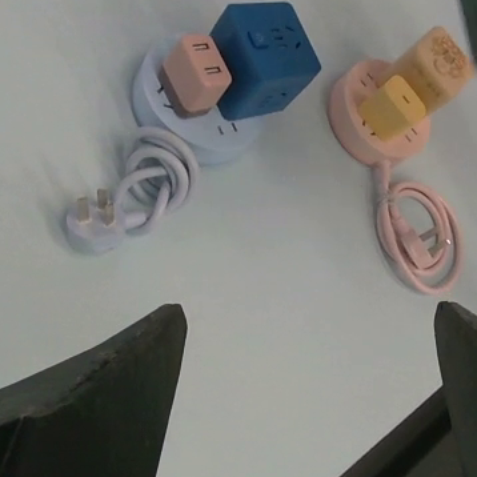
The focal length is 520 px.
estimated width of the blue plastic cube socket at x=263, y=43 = 2.6 in
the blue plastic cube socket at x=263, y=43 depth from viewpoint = 14.1 in
